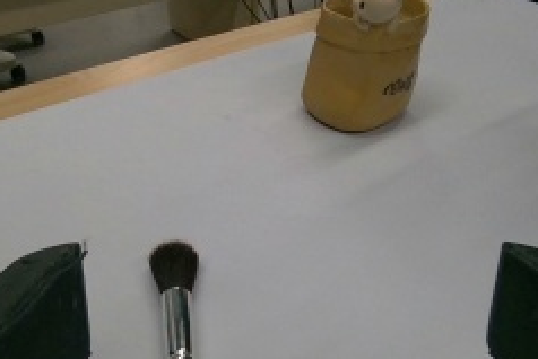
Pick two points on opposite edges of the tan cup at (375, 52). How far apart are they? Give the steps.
True size ≈ 7.2 cm
Opposite edges: (315, 39), (417, 62)
Size in the image = √((417 − 315)² + (62 − 39)²) = 105 px
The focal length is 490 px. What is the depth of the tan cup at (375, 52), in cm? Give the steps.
Distance from the camera = focal length × true size / size in the image = 490 × 7.2 / 105 = 33.6 cm
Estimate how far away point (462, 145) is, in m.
0.35
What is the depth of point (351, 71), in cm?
33.0
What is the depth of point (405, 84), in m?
0.34
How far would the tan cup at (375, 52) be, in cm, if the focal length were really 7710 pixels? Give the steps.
Distance from the camera = focal length × true size / size in the image = 7710 × 7.2 / 105 = 528.7 cm
